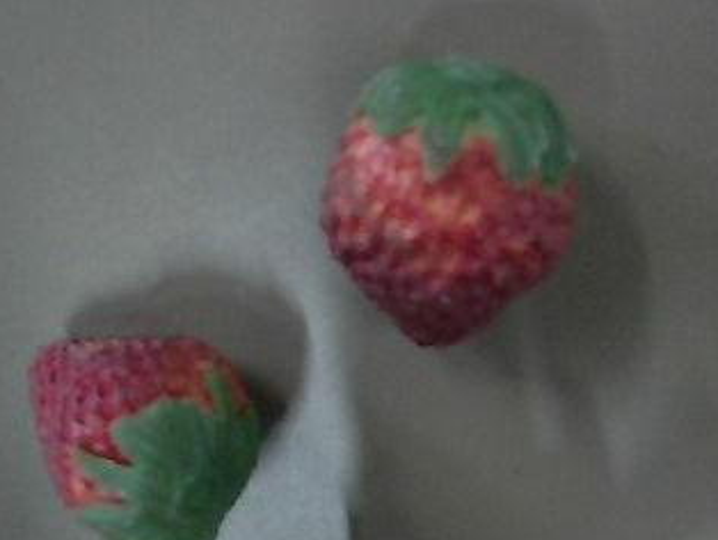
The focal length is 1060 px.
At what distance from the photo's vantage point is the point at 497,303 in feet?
0.431

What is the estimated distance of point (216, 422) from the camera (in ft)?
0.471

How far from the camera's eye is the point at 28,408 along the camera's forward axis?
17.4 cm

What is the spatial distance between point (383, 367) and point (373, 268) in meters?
0.033

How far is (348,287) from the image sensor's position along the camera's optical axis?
0.520ft

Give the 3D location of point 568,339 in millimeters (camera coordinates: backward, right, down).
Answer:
(-154, 30, 10)

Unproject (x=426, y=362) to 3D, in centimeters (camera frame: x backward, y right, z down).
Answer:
(-15.9, 1.0, 1.4)

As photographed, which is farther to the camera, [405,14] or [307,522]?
[307,522]

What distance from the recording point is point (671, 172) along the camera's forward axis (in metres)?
0.146

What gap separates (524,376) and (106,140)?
0.072m

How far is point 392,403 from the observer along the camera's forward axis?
0.529 feet

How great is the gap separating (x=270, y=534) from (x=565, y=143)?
0.081m

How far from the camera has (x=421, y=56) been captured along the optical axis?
149 mm

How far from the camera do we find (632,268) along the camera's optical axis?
150mm

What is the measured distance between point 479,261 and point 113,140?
0.064 metres

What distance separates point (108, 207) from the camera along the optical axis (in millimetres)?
163

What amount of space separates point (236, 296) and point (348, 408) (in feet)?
0.080

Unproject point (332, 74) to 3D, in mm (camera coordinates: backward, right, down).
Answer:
(-152, -4, -28)

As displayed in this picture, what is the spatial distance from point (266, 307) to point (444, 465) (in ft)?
0.120

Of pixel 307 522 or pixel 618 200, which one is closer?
pixel 618 200
